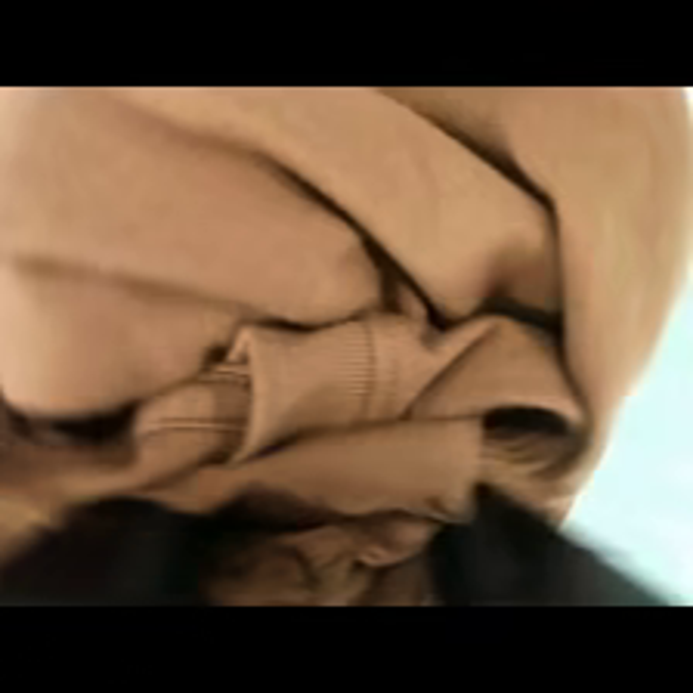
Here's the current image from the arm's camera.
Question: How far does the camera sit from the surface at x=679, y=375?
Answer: ~0.177 metres.

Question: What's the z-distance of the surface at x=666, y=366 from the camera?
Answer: ~0.176 metres.

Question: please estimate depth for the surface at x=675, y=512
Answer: ~0.194 metres.

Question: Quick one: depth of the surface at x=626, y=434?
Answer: ~0.187 metres.

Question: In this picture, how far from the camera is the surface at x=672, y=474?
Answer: ~0.189 metres.

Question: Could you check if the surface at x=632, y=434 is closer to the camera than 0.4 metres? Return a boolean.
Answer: True

